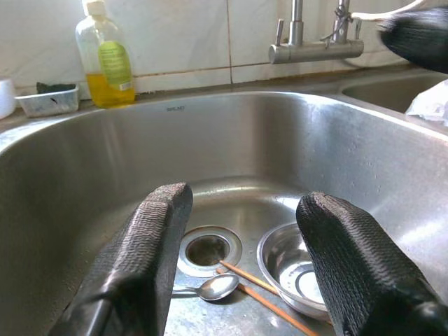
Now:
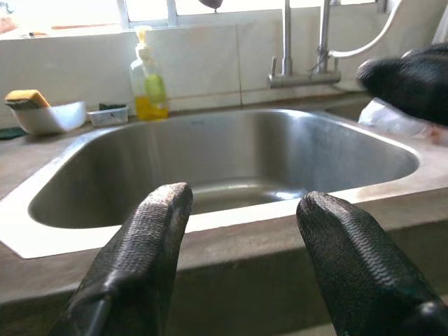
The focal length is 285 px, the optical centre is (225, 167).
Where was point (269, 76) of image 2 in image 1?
[273, 46]
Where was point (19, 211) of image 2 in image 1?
out of view
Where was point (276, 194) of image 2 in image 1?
[279, 199]
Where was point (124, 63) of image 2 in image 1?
[69, 24]
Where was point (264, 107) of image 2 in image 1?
[262, 88]
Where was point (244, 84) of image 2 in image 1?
[235, 57]
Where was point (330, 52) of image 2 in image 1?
[354, 14]
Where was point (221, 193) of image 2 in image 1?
[209, 199]
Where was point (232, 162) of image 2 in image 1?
[221, 159]
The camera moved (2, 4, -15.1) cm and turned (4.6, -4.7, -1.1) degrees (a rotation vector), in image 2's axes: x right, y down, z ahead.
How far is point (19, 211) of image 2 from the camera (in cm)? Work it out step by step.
Match in image 1: out of view, so can't triangulate
Depth: about 25.7 cm
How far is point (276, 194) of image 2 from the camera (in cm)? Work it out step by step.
Match in image 1: (279, 199)
Lens distortion: small
Corrected for the turn = (279, 199) rotated by (-4.6, 4.7, 1.1) degrees = (304, 225)
Shift in y = 225 - 194 = 31 px
Pixels from centre = 225 - 167 = 58 px
Depth = (focal length * move down - pixels from centre * move ahead) / shift = (285 * 4 - 58 * (-15.1)) / 31 = (1140 - (-875.8)) / 31 = 2015.8 / 31 = 65.0 cm
